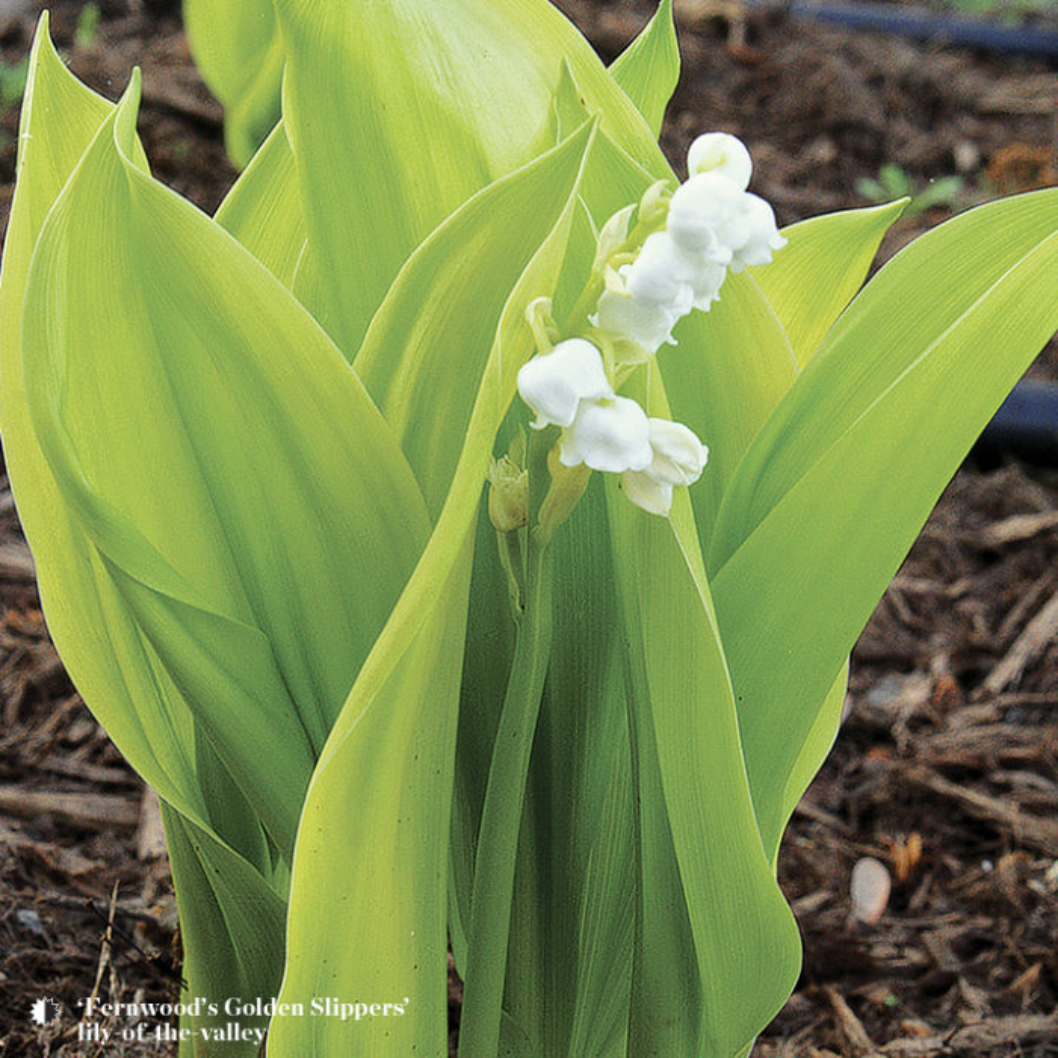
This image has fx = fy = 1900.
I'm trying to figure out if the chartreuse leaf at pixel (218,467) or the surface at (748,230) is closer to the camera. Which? The surface at (748,230)
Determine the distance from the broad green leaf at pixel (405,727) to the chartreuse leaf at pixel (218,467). 5.4 cm
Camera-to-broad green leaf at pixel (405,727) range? 27.3 cm
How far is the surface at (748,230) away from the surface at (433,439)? 7.8 cm
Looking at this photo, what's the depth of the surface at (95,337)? 28.1 cm
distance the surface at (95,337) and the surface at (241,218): 6.8 cm
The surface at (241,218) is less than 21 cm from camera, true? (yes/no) No
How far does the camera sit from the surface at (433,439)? 29.7 cm
